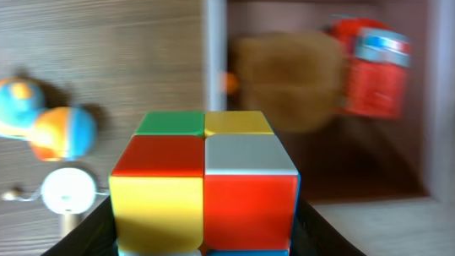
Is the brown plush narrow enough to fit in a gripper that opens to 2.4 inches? nope
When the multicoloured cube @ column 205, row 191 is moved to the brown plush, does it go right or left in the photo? right
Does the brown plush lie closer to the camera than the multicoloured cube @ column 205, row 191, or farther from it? farther
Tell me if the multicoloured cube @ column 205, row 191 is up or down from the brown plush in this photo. down
